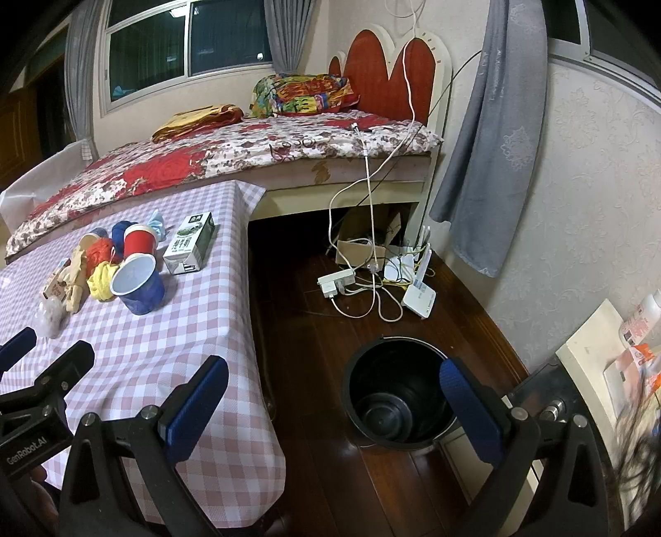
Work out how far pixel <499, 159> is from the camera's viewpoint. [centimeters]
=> 42.1 cm
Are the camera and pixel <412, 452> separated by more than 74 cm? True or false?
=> false
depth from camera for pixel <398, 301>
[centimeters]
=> 90.2 cm
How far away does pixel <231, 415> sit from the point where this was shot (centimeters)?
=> 21.8 cm
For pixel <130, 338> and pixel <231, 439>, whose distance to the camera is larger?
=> pixel <130, 338>
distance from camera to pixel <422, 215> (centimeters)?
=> 100.5 cm
